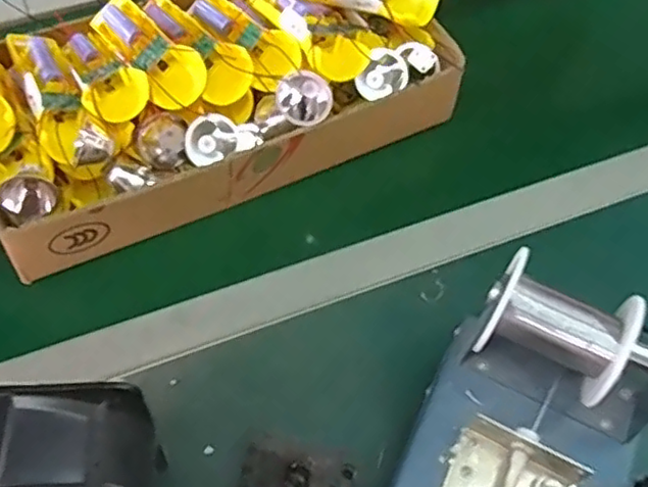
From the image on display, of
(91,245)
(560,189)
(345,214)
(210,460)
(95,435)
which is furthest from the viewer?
(345,214)

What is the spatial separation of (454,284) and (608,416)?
0.488ft

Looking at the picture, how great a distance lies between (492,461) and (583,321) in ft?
0.30

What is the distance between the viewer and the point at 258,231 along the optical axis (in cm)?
62.5

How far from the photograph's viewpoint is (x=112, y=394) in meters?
0.31

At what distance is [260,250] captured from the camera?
2.088 ft

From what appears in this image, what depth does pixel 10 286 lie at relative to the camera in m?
0.51

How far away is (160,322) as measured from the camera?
48.2 cm

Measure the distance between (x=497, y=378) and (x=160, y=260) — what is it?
1.009 ft

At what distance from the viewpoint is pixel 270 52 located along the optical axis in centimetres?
55.5

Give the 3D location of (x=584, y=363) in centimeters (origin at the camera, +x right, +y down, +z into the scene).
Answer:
(13.8, 6.4, 37.8)

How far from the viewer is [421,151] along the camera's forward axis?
64.7cm

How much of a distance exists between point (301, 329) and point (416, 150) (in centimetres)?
23.8

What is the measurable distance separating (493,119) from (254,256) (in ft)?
0.84

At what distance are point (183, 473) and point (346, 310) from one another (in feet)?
0.55

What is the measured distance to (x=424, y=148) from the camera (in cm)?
64.6

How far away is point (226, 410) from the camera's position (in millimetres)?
457

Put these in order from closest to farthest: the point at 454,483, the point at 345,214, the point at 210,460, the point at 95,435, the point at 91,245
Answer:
1. the point at 95,435
2. the point at 454,483
3. the point at 210,460
4. the point at 91,245
5. the point at 345,214

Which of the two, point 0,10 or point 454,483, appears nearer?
point 454,483

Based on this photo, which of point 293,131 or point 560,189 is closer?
point 293,131

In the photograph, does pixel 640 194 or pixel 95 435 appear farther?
pixel 640 194

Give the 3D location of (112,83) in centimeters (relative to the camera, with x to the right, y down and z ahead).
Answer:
(-16.7, -12.6, 50.5)

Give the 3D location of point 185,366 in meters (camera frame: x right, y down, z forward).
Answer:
(-0.100, 0.088, 0.468)
